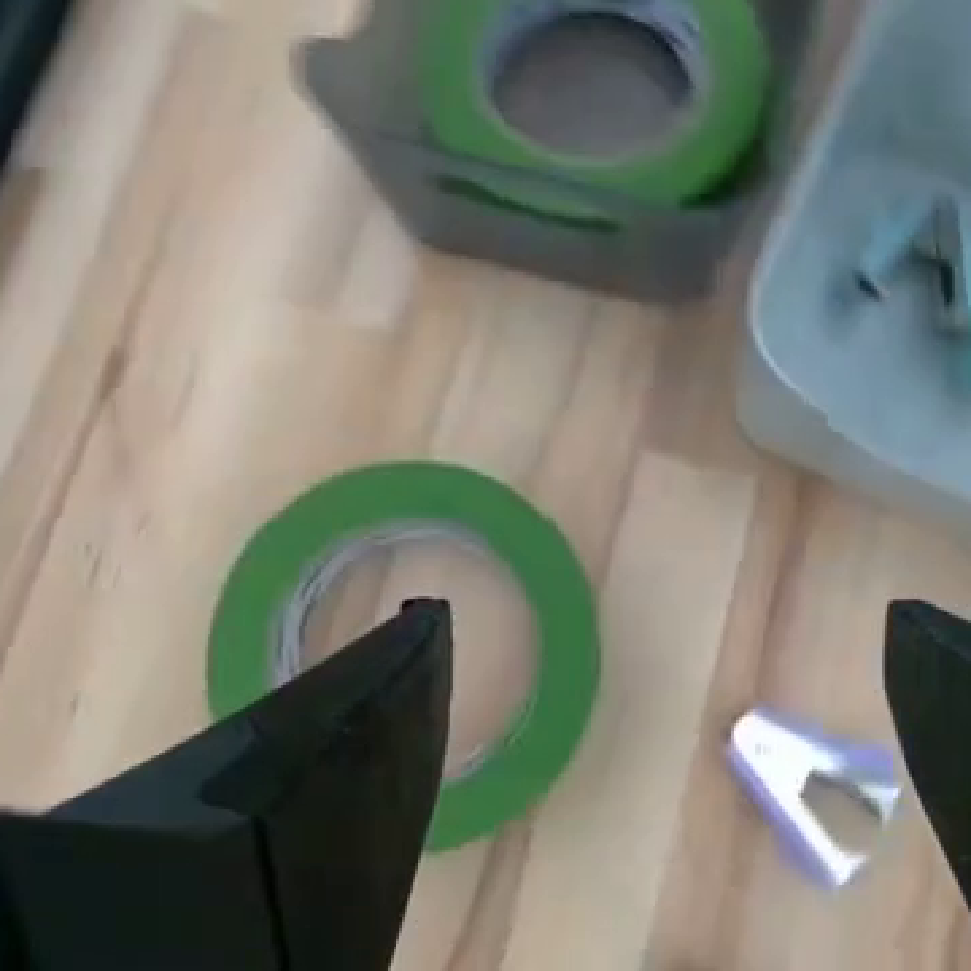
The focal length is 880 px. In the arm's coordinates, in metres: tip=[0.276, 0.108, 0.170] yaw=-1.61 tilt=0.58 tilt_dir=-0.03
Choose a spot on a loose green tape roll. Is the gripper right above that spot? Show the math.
Loose green tape roll: pixel (567, 648)
Spot straight below the gripper: (637, 683)
Error right in the image ≈ -0.021 m
Error up in the image ≈ 0.009 m
Image right, in the arm's axes = (cos(yaw), sin(yaw)) = (cos(-1.61), sin(-1.61)) = (-0.039, -0.999)
Image up, in the arm's axes = (-sin(yaw), cos(yaw)) = (0.999, -0.039)
Move = error right * image right + error up * image up = -0.021 * (-0.039, -0.999) + 0.009 * (0.999, -0.039) = (0.010, 0.021) m
Goal = tip + move = (0.276, 0.108) + (0.010, 0.021) = (0.286, 0.129) m
Distance to move = sqrt(0.010^2 + 0.021^2) = 0.023 m
Lined up (within 0.02 m)? 0.023 >= 0.02, so no
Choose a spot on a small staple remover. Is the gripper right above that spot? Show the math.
Small staple remover: pixel (778, 756)
Spot straight below the gripper: (637, 683)
Error right in the image ≈ 0.043 m
Error up in the image ≈ -0.022 m
Image right, in the arm's axes = (cos(yaw), sin(yaw)) = (cos(-1.61), sin(-1.61)) = (-0.039, -0.999)
Image up, in the arm's axes = (-sin(yaw), cos(yaw)) = (0.999, -0.039)
Move = error right * image right + error up * image up = 0.043 * (-0.039, -0.999) + (-0.022) * (0.999, -0.039) = (-0.024, -0.042) m
Goal = tip + move = (0.276, 0.108) + (-0.024, -0.042) = (0.252, 0.066) m
Distance to move = sqrt((-0.024)^2 + (-0.042)^2) = 0.048 m
Lined up (within 0.02 m)? 0.048 >= 0.02, so no
